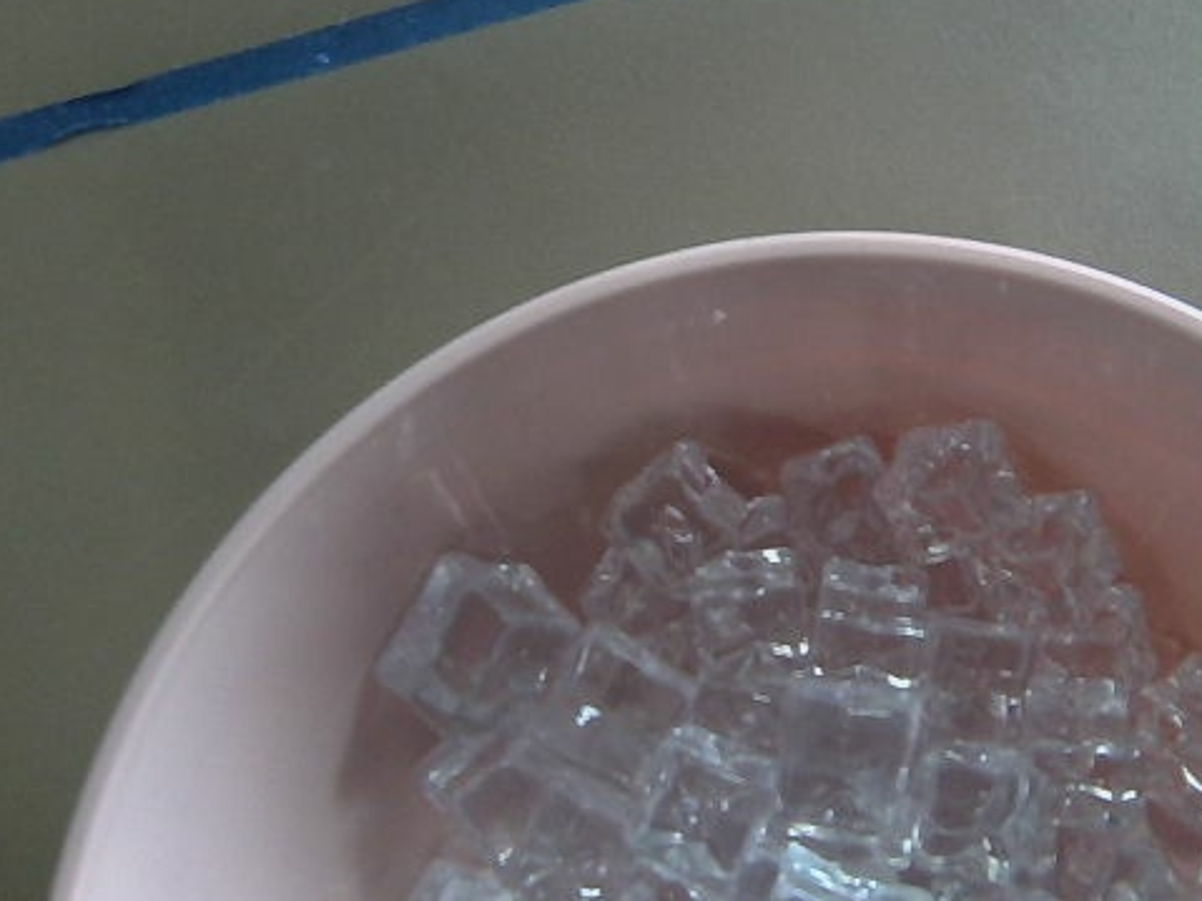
Question: The ice at pixel (485, 631): how wide? Use cm.
Answer: approx. 2.6 centimetres

Question: What distance separates the ice at pixel (485, 631) from the camera? Use cm.
Answer: approx. 20.2 centimetres

